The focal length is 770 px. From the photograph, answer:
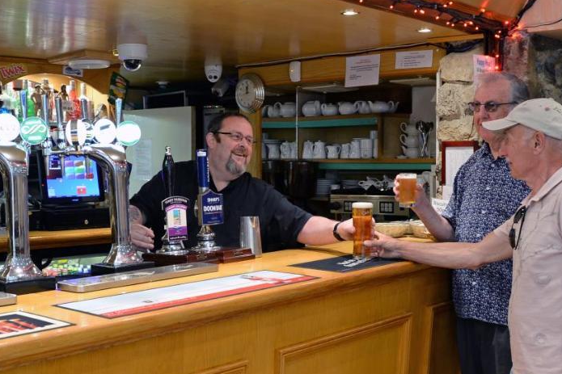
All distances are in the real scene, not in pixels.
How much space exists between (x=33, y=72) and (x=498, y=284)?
430 centimetres

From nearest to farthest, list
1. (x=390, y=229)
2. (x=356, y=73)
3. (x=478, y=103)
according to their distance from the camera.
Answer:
(x=478, y=103), (x=390, y=229), (x=356, y=73)

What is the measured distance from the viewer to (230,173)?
11.3 ft

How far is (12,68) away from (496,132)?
4.33 m

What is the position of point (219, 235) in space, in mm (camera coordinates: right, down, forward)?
(-274, 216, 3410)

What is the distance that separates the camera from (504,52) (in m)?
4.67

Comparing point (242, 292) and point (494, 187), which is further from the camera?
point (494, 187)

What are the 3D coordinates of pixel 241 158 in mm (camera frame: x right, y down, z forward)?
(-176, -123, 3400)

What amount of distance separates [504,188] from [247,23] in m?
2.12

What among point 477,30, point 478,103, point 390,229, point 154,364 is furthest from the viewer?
point 477,30

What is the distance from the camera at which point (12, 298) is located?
202 cm

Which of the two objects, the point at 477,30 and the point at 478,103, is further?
the point at 477,30

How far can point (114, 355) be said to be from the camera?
188 cm

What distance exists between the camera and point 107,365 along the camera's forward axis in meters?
1.86

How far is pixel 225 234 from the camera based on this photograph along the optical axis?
11.3ft

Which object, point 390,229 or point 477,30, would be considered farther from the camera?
point 477,30

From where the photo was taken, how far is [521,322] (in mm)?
2514

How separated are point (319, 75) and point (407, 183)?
3.01 metres

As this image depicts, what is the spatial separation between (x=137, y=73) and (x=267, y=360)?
209 inches

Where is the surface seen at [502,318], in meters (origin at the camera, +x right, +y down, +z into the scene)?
(0.84, 0.50, 2.96)

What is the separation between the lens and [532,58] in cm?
466

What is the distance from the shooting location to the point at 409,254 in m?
2.96

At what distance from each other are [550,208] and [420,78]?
3.27 metres
